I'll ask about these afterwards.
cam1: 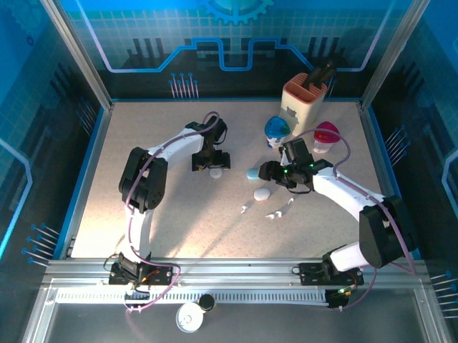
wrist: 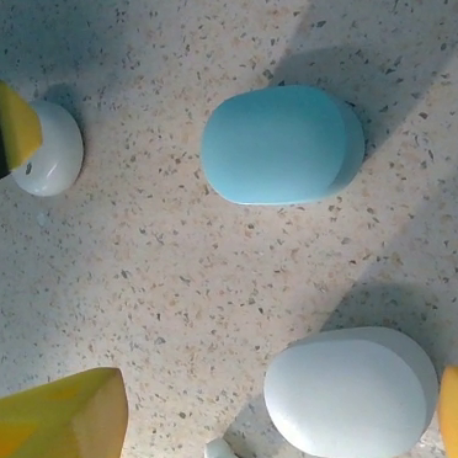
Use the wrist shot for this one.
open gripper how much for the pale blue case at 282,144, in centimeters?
4.0
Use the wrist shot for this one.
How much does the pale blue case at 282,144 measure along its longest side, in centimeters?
5.9
